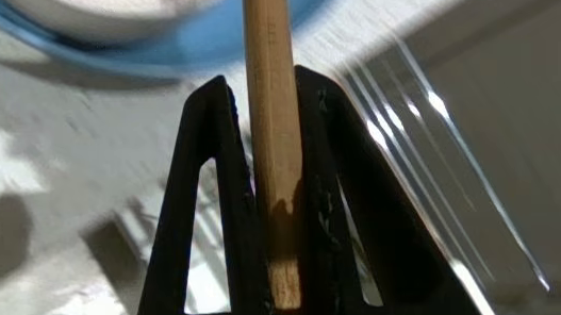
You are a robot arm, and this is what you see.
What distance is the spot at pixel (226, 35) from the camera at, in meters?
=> I'd estimate 0.268 m.
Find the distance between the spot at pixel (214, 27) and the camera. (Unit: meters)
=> Roughly 0.268 m from the viewpoint.
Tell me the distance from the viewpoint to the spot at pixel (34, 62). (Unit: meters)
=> 0.254 m or so.
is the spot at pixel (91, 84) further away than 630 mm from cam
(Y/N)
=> N.
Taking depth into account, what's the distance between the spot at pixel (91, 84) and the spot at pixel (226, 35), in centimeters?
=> Approximately 5.6 cm.
